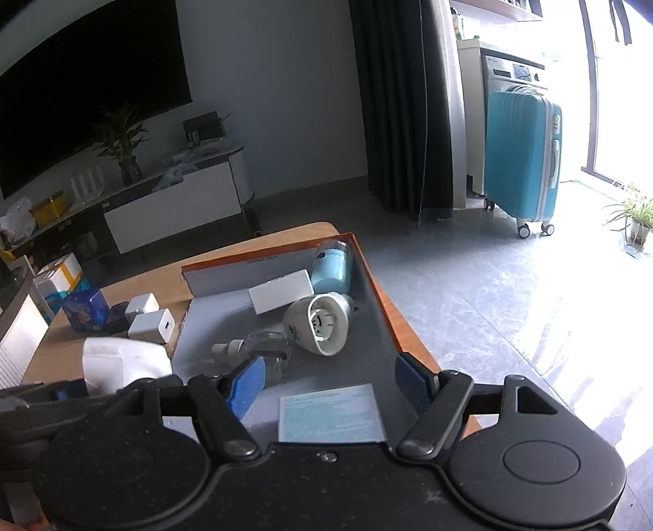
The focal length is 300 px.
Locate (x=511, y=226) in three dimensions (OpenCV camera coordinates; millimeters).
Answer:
(827, -271, 1186)

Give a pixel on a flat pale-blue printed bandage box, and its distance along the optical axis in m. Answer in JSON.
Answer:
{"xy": [331, 413], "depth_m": 0.180}

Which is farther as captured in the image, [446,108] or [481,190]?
[481,190]

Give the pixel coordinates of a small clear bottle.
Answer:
[261,347]

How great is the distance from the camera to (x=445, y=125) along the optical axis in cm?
102.9

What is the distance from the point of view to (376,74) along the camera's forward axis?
44.10 inches

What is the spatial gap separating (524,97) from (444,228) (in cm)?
67.8

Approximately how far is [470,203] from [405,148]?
0.475m

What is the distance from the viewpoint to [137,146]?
124.4 centimetres

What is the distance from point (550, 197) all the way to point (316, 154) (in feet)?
4.013

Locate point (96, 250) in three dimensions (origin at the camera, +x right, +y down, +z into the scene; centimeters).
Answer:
(-129.0, -19.7, 132.0)

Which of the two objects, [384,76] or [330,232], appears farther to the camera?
[384,76]

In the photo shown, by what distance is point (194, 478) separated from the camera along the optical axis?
0.142 feet

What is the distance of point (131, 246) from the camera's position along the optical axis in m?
1.122

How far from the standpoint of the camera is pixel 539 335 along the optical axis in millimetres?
710

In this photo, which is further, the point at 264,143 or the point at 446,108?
the point at 264,143

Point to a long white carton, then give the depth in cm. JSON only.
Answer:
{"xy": [282, 292], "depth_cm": 27.1}

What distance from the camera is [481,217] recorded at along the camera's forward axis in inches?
50.38

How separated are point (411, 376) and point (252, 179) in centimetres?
164.4

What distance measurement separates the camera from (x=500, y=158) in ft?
3.732
